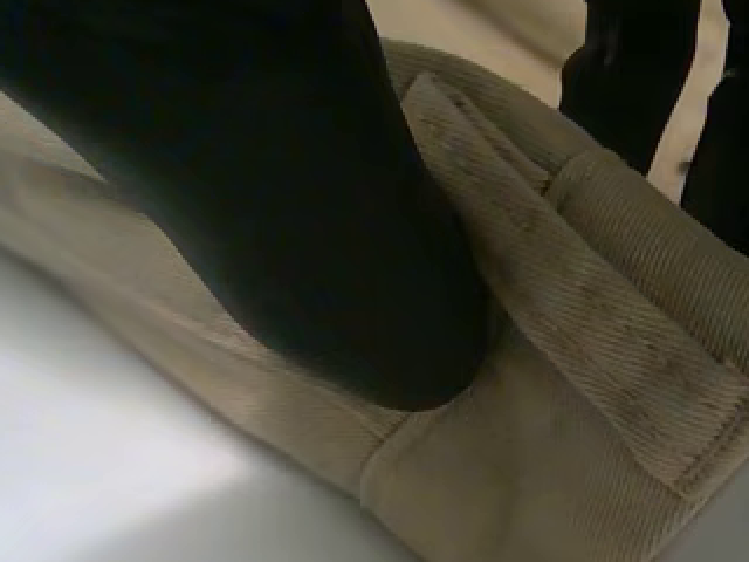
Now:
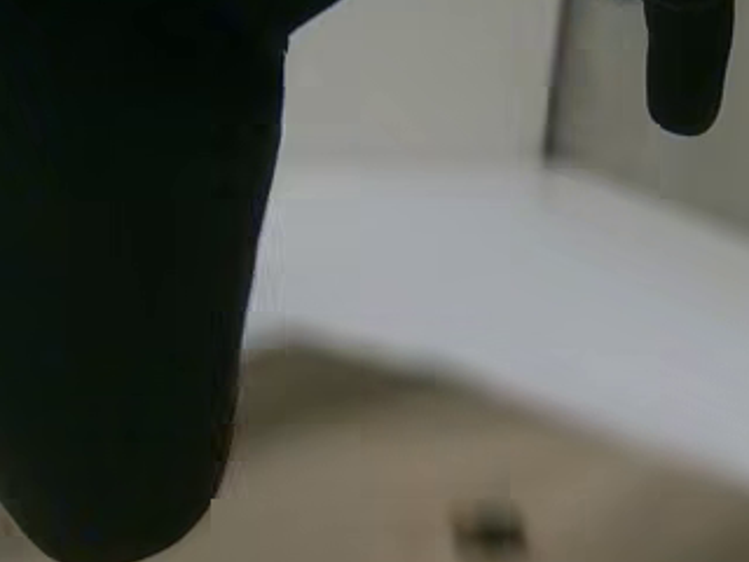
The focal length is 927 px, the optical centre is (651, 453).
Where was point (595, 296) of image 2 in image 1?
out of view
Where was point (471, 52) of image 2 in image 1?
out of view
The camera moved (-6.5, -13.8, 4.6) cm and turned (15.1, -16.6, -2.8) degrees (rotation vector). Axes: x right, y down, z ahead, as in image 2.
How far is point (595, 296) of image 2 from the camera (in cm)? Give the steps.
In image 1: out of view, so can't triangulate
Depth by eye ≈ 57.7 cm
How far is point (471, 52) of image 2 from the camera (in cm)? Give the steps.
In image 1: out of view, so can't triangulate
Depth by eye ≈ 77.3 cm
